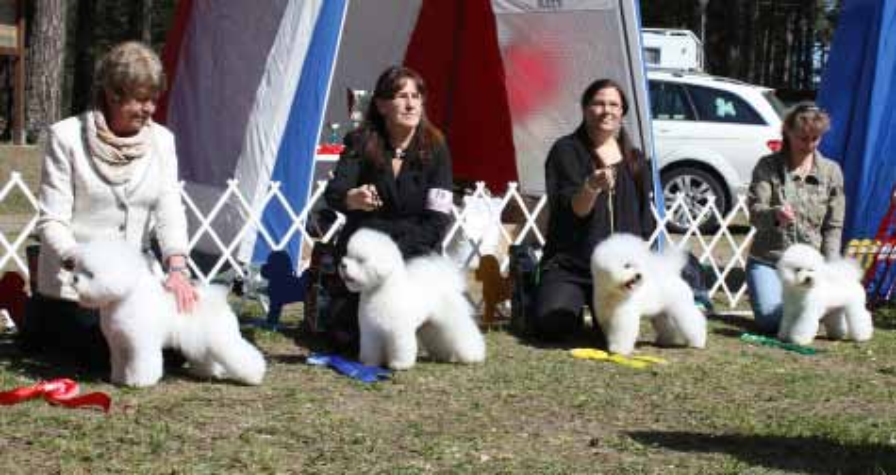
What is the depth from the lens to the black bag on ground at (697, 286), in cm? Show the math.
Edge pixels: (686, 259), (713, 309)
Real span parallel to the image plane ≈ 31.5 cm
Apparent span = √((713 − 686)² + (309 − 259)²) = 57 px
Focal length ≈ 1220 px
Depth = focal length × real span / apparent span = 1220 × 31.5 / 57 = 674.2 cm
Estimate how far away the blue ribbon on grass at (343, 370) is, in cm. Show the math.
Edge pixels: (308, 356), (387, 378)
Real span parallel to the image plane ≈ 32.9 cm
Apparent span = √((387 − 308)² + (378 − 356)²) = 82 px
Depth = focal length × real span / apparent span = 1220 × 32.9 / 82 = 489.5 cm
